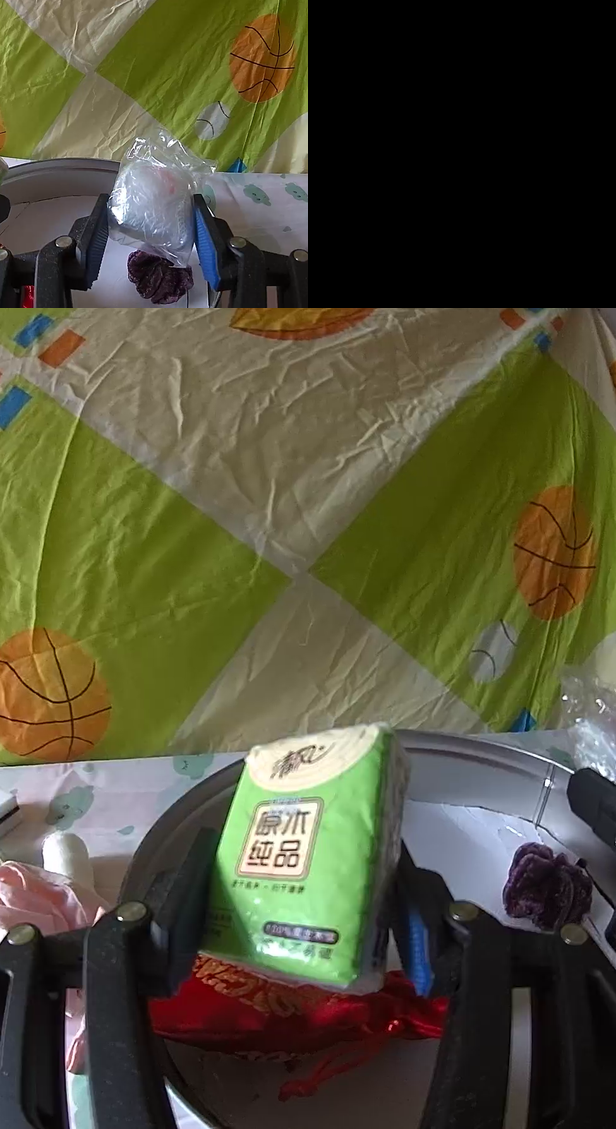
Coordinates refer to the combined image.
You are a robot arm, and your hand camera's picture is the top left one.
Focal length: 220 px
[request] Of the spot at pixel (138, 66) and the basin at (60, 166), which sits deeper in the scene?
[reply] the spot at pixel (138, 66)
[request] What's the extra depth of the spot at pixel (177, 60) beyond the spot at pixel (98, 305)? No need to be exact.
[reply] 7 inches
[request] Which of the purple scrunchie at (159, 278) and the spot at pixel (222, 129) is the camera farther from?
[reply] the spot at pixel (222, 129)
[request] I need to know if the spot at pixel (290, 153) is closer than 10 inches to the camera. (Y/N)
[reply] N
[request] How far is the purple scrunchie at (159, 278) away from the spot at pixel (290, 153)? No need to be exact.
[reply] 15 inches
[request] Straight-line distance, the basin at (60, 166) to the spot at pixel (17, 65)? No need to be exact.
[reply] 8 inches
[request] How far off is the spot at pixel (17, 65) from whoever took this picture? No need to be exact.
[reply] 12 inches
